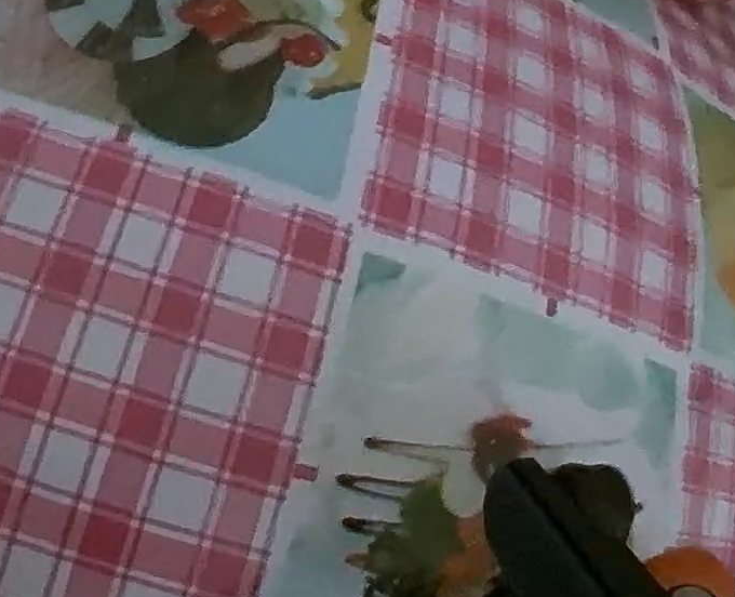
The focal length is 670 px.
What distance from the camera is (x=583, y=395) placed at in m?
0.180

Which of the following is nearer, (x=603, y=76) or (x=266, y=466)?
(x=266, y=466)

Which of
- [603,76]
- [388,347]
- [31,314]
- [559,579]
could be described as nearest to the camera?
[559,579]

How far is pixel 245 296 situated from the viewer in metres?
0.150

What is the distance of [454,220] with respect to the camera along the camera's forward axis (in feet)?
0.587

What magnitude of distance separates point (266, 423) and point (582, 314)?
9.8cm

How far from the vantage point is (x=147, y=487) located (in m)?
0.130

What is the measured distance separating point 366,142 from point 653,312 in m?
0.106

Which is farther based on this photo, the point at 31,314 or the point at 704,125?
the point at 704,125

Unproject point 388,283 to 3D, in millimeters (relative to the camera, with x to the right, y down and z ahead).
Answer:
(5, -4, 166)

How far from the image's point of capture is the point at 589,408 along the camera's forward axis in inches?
7.07

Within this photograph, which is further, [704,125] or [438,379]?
[704,125]

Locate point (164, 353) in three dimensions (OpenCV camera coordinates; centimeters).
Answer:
(-4.4, 1.2, 14.0)

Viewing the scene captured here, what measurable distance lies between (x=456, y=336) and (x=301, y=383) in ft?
0.143

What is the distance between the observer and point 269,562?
0.135m

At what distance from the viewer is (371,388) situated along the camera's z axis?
0.156m

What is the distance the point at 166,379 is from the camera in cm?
13.8

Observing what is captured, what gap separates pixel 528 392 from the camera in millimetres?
173

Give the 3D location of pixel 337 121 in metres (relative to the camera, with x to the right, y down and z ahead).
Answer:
(-0.007, -0.047, 0.175)

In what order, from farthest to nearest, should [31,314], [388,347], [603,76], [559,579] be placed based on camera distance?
1. [603,76]
2. [388,347]
3. [31,314]
4. [559,579]

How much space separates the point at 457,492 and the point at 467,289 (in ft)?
0.170

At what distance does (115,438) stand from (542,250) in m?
0.126

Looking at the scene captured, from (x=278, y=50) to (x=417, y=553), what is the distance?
136 millimetres
